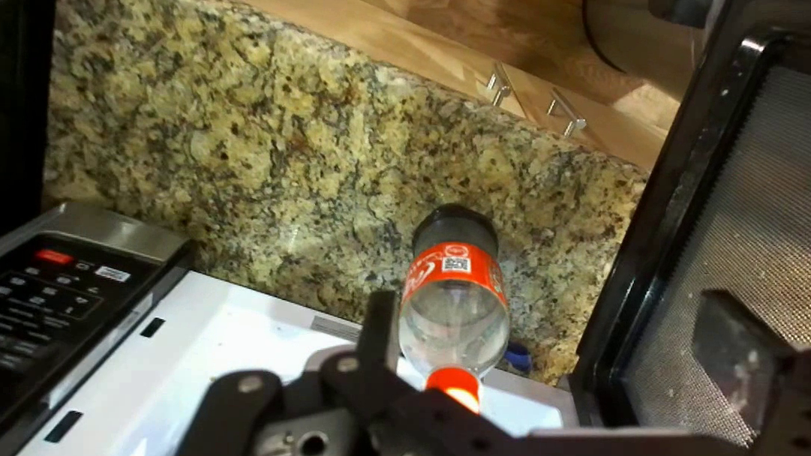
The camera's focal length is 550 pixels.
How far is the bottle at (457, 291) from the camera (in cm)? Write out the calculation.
True size ≈ 6.6 cm
Endpoints: (404, 286), (505, 296)
Size in the image = sqrt((505 - 404)^2 + (296 - 286)^2) = 101 px
Distance from the camera = focal length * true size / size in the image = 550 * 6.6 / 101 = 35.9 cm
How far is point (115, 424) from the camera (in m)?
0.336
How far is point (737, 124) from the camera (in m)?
0.359
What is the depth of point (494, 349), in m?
0.334
